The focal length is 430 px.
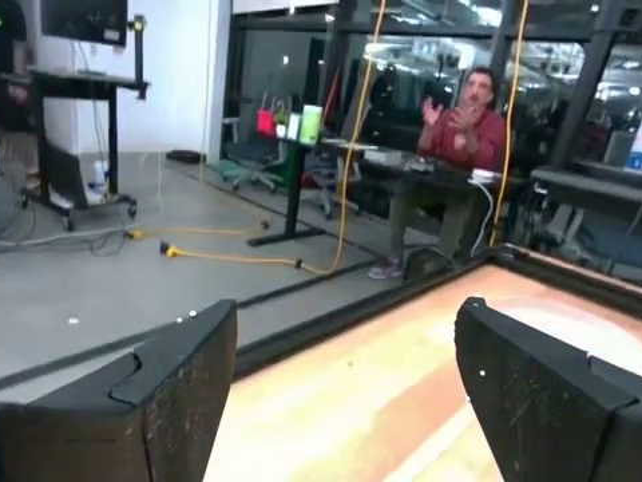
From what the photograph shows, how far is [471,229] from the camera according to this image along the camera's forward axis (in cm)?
204.0

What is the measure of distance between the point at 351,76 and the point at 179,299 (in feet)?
8.033

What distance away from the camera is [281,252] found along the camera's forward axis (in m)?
2.792

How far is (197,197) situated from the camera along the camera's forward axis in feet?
11.925

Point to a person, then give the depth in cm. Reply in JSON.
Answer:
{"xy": [466, 113], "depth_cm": 217.2}

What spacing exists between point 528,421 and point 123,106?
422.3cm

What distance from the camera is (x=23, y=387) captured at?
4.462 feet

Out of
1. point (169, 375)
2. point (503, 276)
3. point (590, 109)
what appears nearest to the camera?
point (169, 375)

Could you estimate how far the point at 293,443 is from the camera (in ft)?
1.056

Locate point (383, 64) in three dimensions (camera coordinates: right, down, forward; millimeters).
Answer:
(514, -1462, 3624)

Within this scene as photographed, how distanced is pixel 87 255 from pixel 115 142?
0.874 meters

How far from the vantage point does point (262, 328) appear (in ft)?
6.204

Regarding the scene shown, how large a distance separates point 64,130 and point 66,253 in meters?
1.392

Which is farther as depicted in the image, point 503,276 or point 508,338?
point 503,276

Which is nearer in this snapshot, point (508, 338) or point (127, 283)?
point (508, 338)

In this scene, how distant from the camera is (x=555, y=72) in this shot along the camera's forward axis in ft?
10.002

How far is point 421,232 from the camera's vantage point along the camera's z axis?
2.912 meters

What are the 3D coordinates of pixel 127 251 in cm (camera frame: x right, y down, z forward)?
(-111.0, 5.8, 244.6)
